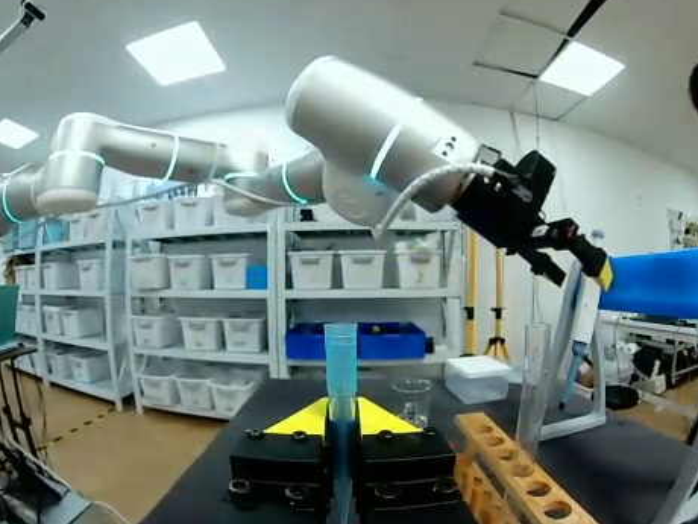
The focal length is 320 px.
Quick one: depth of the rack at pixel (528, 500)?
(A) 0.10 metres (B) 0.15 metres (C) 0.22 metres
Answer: (B)
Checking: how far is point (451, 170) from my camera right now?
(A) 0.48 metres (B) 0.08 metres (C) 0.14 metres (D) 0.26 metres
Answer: (D)
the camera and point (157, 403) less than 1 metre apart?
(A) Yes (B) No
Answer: (B)
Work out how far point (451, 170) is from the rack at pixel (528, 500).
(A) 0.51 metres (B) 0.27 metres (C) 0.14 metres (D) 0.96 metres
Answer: (B)
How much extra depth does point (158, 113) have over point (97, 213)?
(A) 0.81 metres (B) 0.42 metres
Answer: (B)
